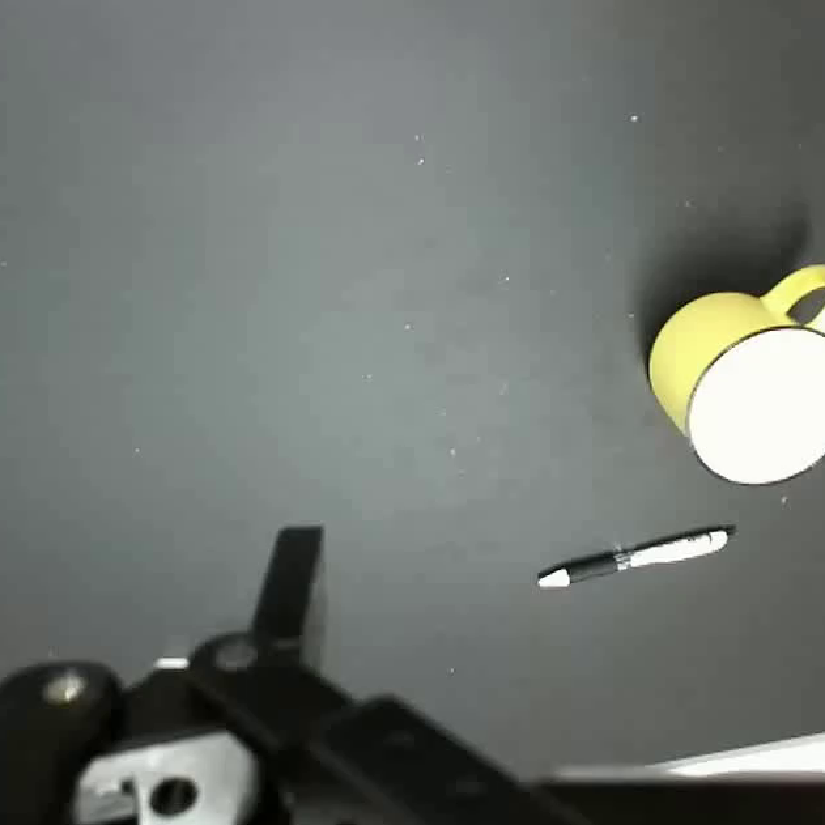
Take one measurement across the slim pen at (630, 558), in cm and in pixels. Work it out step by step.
True size ≈ 14.0 cm
Endpoints: (536, 582), (733, 534)
Apparent size = sqrt((733 - 536)^2 + (582 - 534)^2) = 203 px
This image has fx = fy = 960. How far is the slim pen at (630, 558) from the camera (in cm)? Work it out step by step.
Distance from the camera = focal length * true size / apparent size = 960 * 14.0 / 203 = 66.2 cm
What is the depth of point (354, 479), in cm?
62.0
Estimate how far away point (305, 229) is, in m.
0.546
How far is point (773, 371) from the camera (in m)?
0.516
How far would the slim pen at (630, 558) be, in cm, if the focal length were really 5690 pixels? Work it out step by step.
Distance from the camera = focal length * true size / apparent size = 5690 * 14.0 / 203 = 392.4 cm
